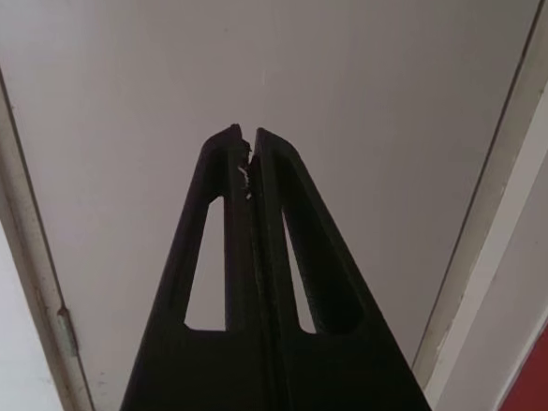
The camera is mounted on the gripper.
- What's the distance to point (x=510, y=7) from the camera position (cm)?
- around 54.9cm
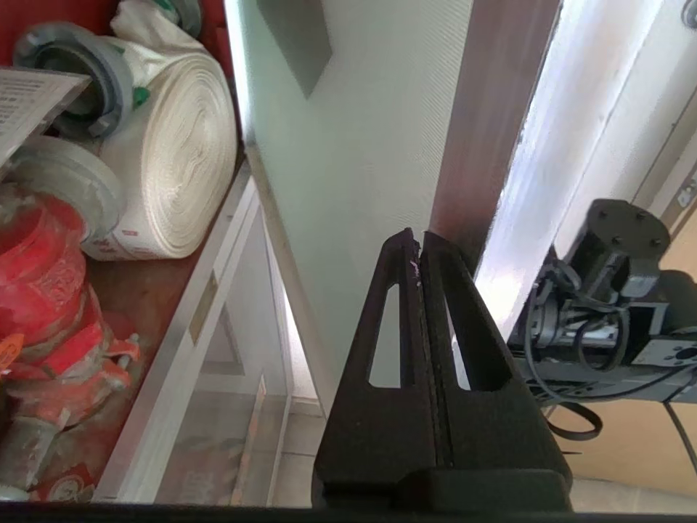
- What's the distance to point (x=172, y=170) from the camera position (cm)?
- around 53.1cm
